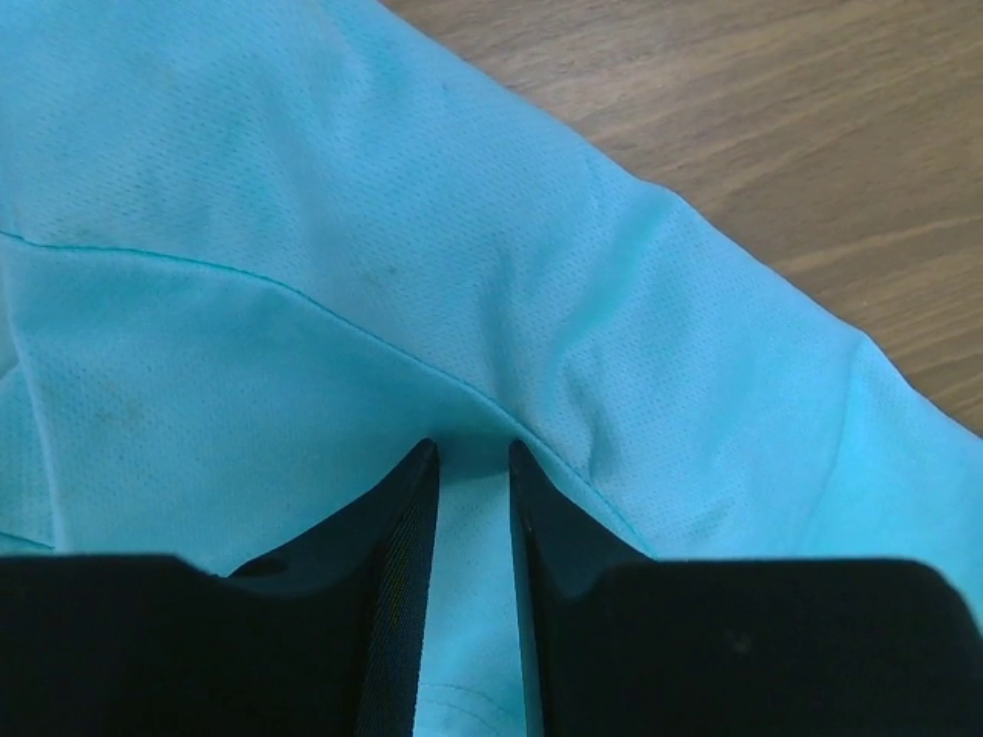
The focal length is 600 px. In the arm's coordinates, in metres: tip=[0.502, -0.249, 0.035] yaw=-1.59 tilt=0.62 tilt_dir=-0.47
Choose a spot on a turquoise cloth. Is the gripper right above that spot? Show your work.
Turquoise cloth: at (301, 249)
Where the gripper would land: (467, 448)
Error right in the picture ≈ -0.035 m
Error up in the picture ≈ 0.050 m
Picture right, in the arm's axes = (cos(yaw), sin(yaw)) = (cos(-1.59), sin(-1.59)) = (-0.019, -1.000)
Picture up, in the arm's axes = (-sin(yaw), cos(yaw)) = (1.000, -0.019)
Move = error right × picture right + error up × picture up = -0.035 × (-0.019, -1.000) + 0.050 × (1.000, -0.019) = (0.051, 0.034) m
Target = tip + move = (0.502, -0.249) + (0.051, 0.034) = (0.553, -0.215) m
Distance to move = √(0.051² + 0.034²) = 0.061 m
Lined up (within 0.02 m)? 0.061 ≥ 0.02, so no
